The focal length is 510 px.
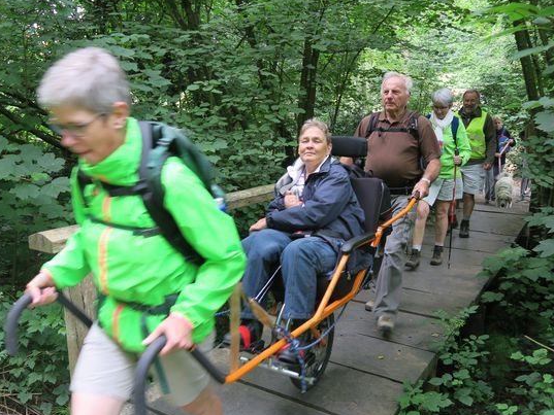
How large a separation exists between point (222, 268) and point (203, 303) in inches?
5.2

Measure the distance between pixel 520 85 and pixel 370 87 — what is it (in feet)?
11.8

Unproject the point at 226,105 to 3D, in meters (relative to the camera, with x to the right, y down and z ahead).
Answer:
(-0.60, -1.21, 6.04)

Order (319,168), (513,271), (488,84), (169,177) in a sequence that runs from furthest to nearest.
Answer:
(488,84)
(513,271)
(319,168)
(169,177)

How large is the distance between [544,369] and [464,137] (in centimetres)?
255

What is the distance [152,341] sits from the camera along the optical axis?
1.53 meters

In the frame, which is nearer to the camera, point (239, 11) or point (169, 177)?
point (169, 177)

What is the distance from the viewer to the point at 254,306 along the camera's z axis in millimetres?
2511

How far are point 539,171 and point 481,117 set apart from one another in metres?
1.61

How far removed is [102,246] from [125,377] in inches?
19.9

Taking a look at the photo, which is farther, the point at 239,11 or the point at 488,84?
the point at 488,84

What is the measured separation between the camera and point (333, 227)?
3113mm

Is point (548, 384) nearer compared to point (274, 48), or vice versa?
point (548, 384)

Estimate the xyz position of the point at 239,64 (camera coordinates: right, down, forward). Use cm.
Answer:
(-46, -175, 623)

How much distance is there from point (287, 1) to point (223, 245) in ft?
16.3

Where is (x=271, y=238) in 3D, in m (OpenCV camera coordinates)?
(-0.03, 0.19, 3.02)

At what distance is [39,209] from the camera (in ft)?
12.8

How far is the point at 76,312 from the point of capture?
1.95 metres

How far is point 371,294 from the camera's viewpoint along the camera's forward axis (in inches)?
198

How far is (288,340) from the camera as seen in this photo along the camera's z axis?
2581 mm

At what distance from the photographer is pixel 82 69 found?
1.51m

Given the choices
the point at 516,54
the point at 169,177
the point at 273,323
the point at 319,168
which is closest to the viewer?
the point at 169,177

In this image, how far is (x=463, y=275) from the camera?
18.0 feet
